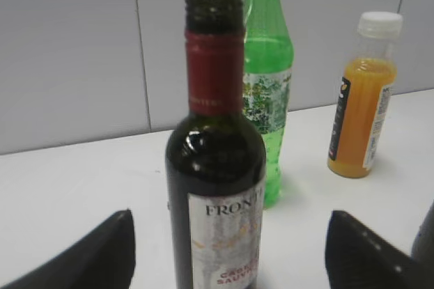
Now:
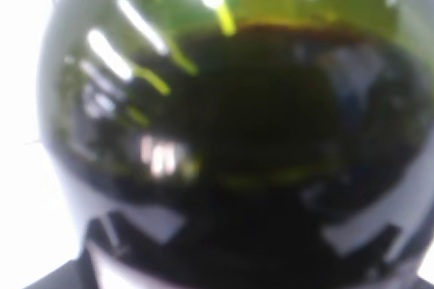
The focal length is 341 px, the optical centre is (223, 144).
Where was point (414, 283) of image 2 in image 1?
on the gripper
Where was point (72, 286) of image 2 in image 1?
on the gripper
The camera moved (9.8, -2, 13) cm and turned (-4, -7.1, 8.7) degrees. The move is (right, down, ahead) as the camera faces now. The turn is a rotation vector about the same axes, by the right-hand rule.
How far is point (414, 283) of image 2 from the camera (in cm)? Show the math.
In image 1: it moves with the camera, so can't triangulate
Estimated depth ≈ 7.8 cm
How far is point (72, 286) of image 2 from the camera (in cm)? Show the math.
In image 1: it moves with the camera, so can't triangulate
Estimated depth ≈ 7.3 cm
